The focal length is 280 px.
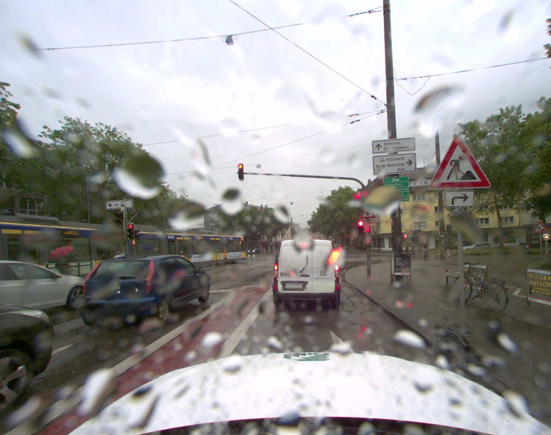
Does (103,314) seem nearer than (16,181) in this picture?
Yes

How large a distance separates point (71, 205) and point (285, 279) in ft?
129

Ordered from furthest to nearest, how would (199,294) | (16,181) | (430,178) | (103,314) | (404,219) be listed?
1. (16,181)
2. (404,219)
3. (199,294)
4. (103,314)
5. (430,178)

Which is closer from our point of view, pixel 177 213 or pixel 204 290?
pixel 204 290

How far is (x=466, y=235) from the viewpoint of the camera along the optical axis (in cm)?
4953

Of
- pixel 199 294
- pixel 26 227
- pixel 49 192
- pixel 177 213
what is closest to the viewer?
pixel 199 294

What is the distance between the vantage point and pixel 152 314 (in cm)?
574

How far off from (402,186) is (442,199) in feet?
26.6

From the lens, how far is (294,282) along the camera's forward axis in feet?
22.4

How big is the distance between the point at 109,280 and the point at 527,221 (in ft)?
207

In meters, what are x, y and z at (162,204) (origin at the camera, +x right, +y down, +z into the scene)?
(-17.87, -1.90, 47.49)

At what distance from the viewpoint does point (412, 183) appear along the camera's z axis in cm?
1109

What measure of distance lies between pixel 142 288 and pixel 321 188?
8267mm

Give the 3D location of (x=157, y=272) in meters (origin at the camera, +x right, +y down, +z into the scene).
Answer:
(-2.41, 1.14, 6.00)

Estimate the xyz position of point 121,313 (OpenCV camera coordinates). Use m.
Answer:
(-2.96, 1.86, 5.60)

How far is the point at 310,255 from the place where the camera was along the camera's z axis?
6.87m

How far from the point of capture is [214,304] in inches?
310

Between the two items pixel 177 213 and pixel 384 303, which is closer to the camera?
pixel 384 303

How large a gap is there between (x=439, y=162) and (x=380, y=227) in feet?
26.5

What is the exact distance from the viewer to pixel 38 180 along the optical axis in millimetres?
37304

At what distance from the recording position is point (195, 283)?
7609 millimetres

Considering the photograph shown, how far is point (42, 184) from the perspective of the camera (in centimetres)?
4137

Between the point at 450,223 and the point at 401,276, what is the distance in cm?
4863
